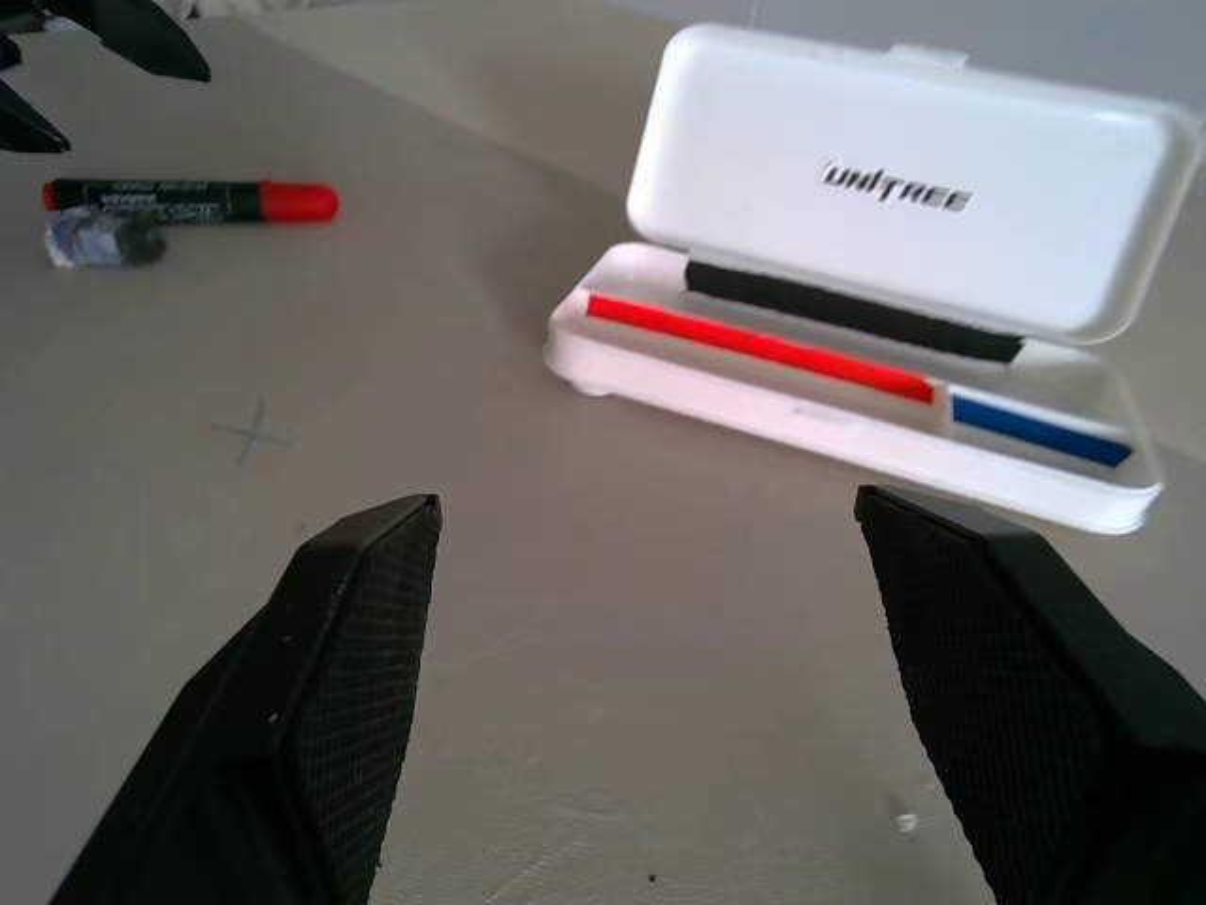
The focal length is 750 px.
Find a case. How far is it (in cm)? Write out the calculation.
Position in the image: (903, 191)
Edge pixels: (630, 188), (1130, 318)
Size in the image = sqrt((1130 - 630)**2 + (318 - 188)**2) = 517 px
True size ~ 18.1 cm
Depth = focal length * true size / size in the image = 750 * 18.1 / 517 = 26.3 cm
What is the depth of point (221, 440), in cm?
24.9
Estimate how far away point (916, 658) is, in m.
0.084
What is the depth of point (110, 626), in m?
0.193
